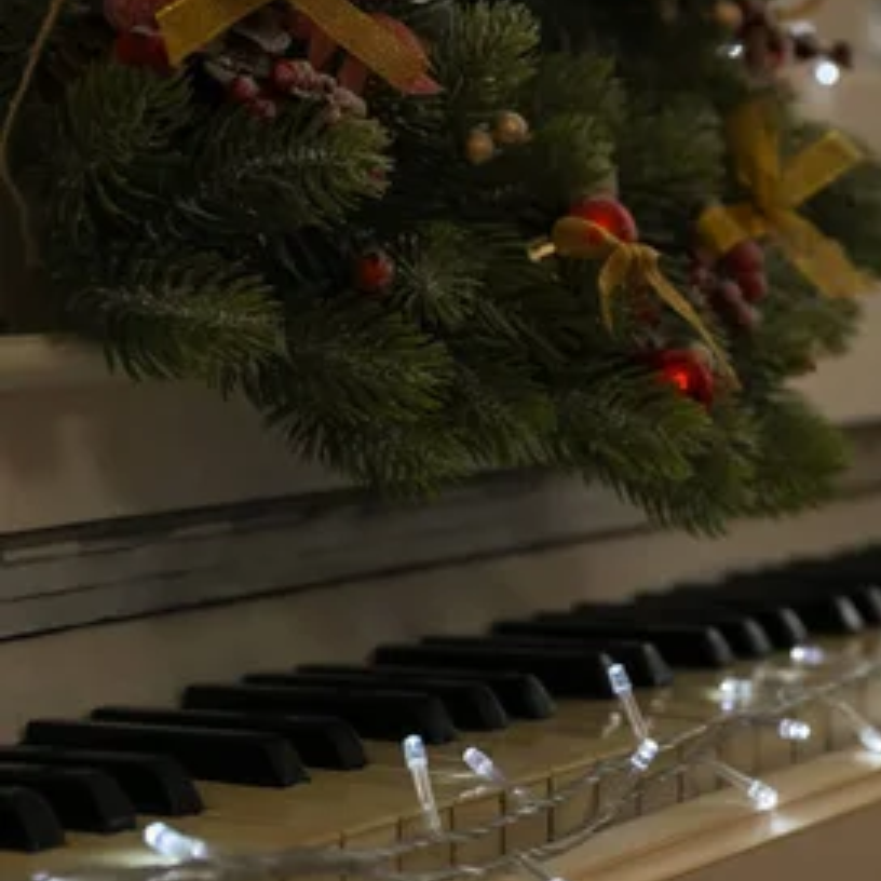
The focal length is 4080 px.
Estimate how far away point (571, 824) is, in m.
1.148
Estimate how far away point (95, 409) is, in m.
1.217
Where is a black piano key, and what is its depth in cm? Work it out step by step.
Location: (186, 749)
Opposite edges: (30, 723), (302, 766)
Span in the image = √((302 - 30)² + (766 - 723)²) = 275 px
True span ≈ 7.6 cm
Distance = focal length × true span / span in the image = 4080 × 7.6 / 275 = 112.8 cm
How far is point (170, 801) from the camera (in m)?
1.081
